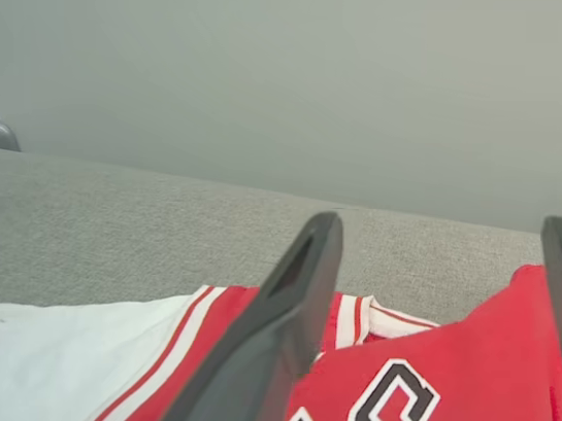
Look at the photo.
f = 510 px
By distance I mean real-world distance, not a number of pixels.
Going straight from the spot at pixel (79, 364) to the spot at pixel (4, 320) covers 5.8 cm.
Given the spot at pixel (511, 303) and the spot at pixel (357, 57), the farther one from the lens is the spot at pixel (357, 57).
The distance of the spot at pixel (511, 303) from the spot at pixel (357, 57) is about 38.9 cm.
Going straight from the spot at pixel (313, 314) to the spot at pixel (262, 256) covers 25.2 cm.
